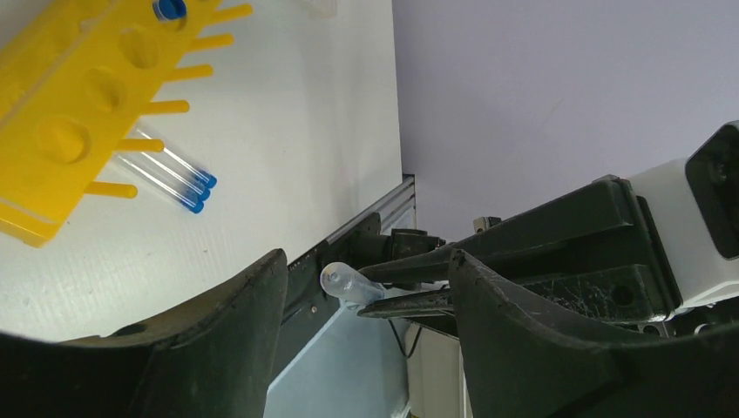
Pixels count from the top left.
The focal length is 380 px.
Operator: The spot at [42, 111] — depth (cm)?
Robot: Approximately 16 centimeters
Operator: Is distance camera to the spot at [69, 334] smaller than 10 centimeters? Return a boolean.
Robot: False
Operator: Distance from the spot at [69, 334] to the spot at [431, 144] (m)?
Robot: Approximately 0.70 meters
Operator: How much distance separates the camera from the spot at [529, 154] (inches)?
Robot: Approximately 29 inches
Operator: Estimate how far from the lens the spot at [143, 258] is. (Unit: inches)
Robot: Approximately 12 inches
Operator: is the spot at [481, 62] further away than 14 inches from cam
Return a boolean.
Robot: True
